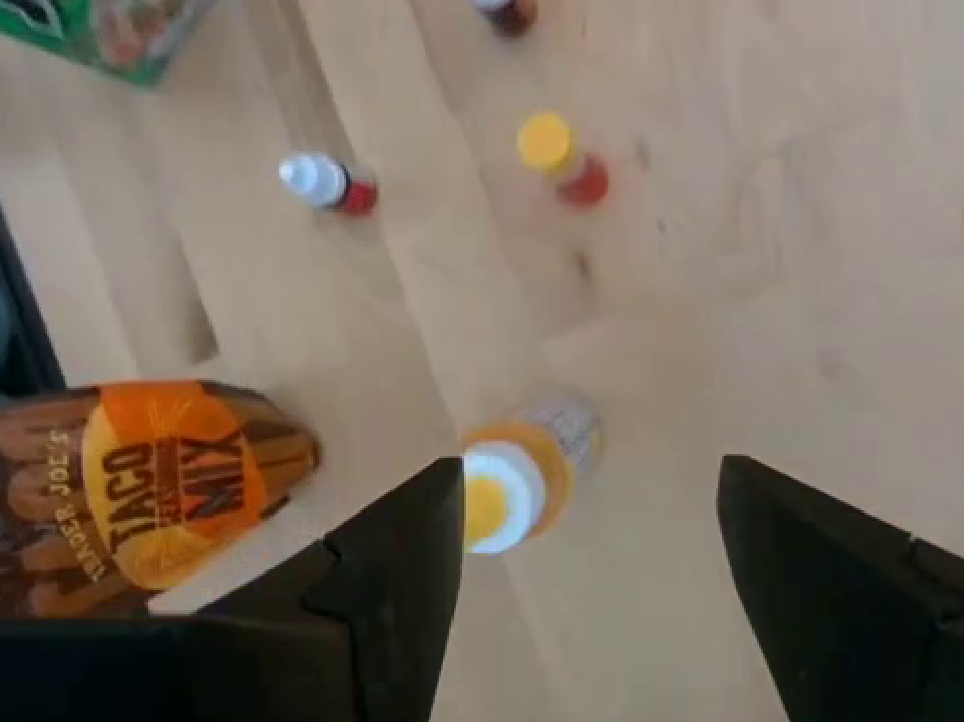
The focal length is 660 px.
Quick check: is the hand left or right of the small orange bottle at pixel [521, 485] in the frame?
right
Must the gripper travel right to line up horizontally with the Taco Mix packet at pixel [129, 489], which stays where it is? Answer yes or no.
no
